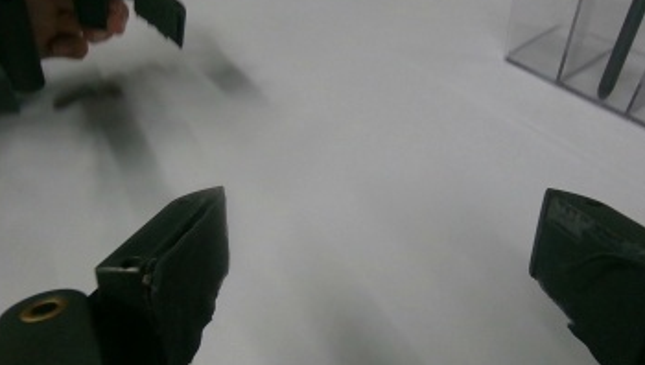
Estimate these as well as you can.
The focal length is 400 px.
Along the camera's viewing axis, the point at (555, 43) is twenty-two centimetres out.
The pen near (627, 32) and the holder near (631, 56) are one centimetre apart.
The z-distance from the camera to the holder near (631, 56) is eighteen centimetres.
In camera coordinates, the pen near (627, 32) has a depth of eighteen centimetres.
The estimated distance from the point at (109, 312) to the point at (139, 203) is nineteen centimetres.
